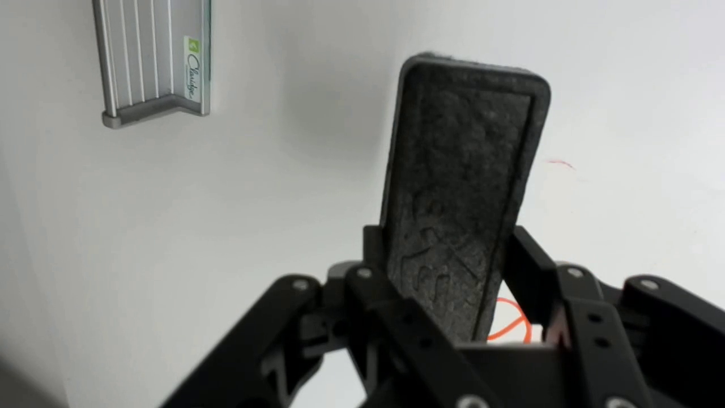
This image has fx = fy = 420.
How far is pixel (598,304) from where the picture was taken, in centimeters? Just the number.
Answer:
10
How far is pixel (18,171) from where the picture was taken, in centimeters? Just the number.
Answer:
48
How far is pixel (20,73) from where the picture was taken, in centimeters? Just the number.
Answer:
42
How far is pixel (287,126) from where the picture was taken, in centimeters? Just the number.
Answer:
35
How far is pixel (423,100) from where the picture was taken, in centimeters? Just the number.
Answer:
15
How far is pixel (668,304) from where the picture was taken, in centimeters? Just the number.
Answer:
11
